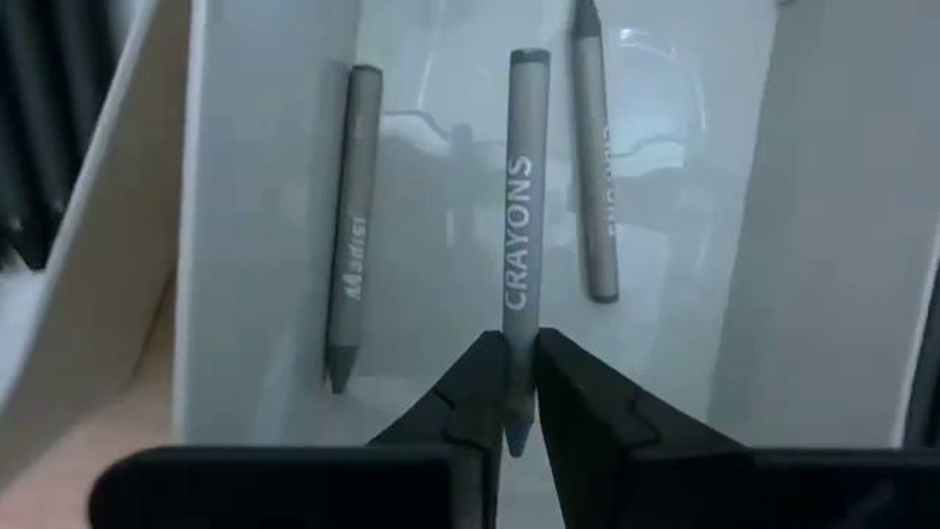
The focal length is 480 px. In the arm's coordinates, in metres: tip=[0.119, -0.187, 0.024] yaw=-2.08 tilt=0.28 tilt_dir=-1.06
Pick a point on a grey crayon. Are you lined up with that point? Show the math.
Grey crayon: at (517, 234)
Spot straight below the gripper: (490, 314)
Offset right in the image ≈ -0.003 m
Offset up in the image ≈ 0.027 m
Image right, in the arm's axes = (cos(yaw), sin(yaw)) = (cos(-2.08), sin(-2.08)) = (-0.487, -0.873)
Image up, in the arm's axes = (-sin(yaw), cos(yaw)) = (0.873, -0.487)
Move = offset right * image right + offset up * image up = -0.003 * (-0.487, -0.873) + 0.027 * (0.873, -0.487) = (0.025, -0.011) m
Target = tip + move = (0.119, -0.187) + (0.025, -0.011) = (0.144, -0.198) m
Distance to move = sqrt(0.025^2 + (-0.011)^2) = 0.027 m
Lined up (within 0.02 m)? 0.027 >= 0.02, so no
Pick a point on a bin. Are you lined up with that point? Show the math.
Bin: at (691, 175)
Spot straight below the gripper: (490, 314)
Offset right in the image ≈ 0.065 m
Offset up in the image ≈ 0.042 m
Image right, in the arm's axes = (cos(yaw), sin(yaw)) = (cos(-2.08), sin(-2.08)) = (-0.487, -0.873)
Image up, in the arm's axes = (-sin(yaw), cos(yaw)) = (0.873, -0.487)
Move = offset right * image right + offset up * image up = 0.065 * (-0.487, -0.873) + 0.042 * (0.873, -0.487) = (0.005, -0.077) m
Target = tip + move = (0.119, -0.187) + (0.005, -0.077) = (0.124, -0.264) m
Distance to move = sqrt(0.005^2 + (-0.077)^2) = 0.077 m
Lined up (within 0.02 m)? 0.077 >= 0.02, so no
